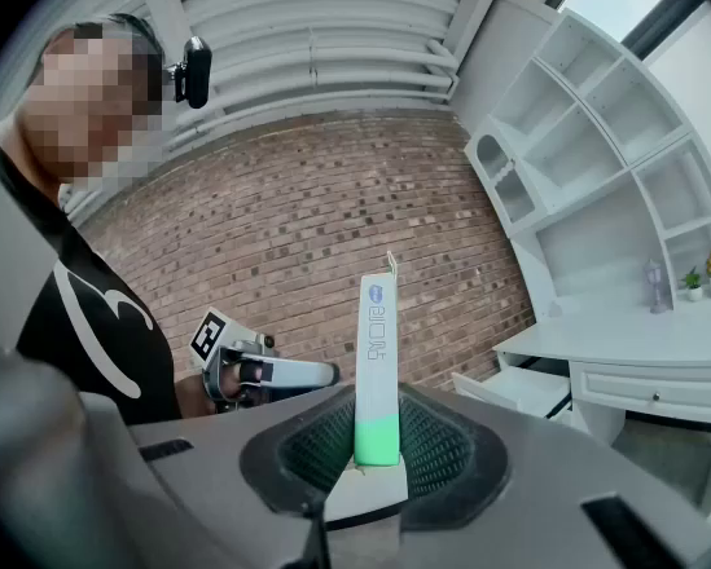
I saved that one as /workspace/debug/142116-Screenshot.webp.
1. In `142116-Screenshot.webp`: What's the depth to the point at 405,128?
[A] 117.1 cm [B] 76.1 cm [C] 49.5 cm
A
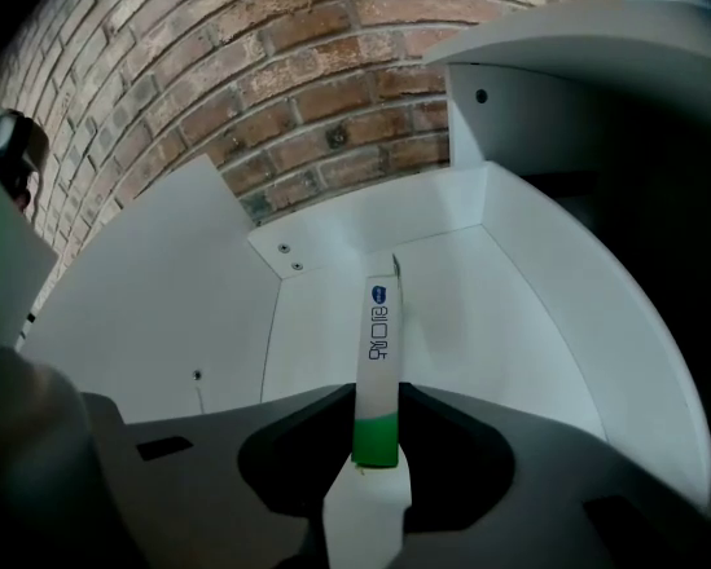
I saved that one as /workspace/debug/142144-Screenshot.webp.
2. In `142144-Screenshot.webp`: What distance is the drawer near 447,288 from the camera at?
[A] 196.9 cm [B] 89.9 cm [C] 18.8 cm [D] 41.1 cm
C
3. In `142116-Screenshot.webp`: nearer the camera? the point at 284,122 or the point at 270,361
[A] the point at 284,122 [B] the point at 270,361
B
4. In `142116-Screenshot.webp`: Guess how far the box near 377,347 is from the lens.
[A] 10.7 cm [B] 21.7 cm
A
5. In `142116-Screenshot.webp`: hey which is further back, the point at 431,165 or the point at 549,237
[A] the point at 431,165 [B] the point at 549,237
A
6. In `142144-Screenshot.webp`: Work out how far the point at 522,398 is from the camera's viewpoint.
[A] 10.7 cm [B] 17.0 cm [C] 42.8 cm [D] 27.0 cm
A
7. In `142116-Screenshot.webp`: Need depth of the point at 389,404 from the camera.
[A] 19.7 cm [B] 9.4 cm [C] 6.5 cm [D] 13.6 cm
B
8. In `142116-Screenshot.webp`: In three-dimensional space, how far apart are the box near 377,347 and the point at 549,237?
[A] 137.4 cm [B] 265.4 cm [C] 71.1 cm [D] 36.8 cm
A
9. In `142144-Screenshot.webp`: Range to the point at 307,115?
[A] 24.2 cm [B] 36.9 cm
A
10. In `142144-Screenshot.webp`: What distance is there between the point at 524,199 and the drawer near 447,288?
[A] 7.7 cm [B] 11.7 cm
B
